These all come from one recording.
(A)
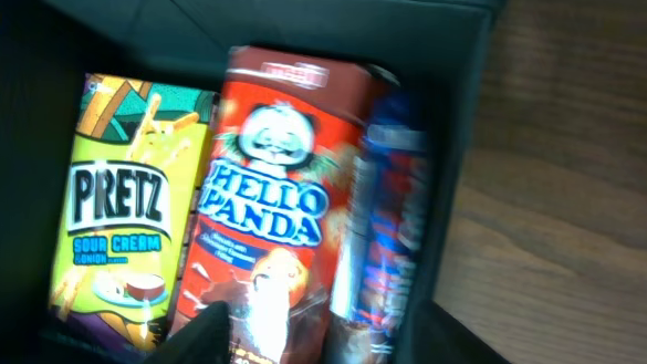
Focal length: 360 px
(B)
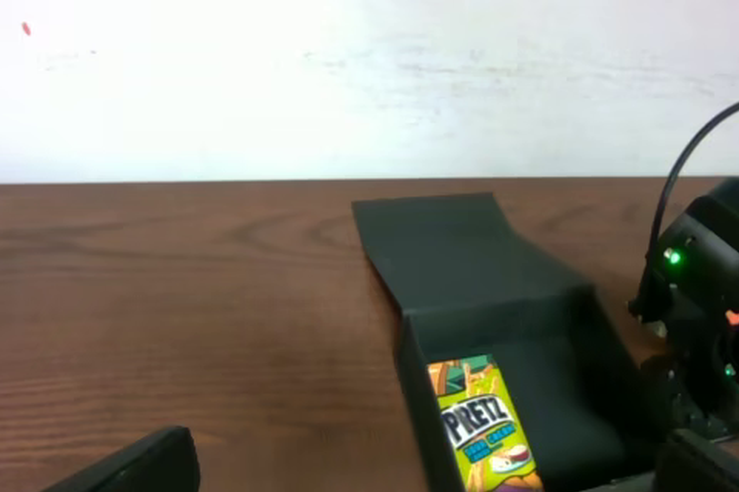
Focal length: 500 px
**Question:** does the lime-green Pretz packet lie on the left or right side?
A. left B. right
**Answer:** B.

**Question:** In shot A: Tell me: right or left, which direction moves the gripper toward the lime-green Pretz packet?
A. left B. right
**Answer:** A.

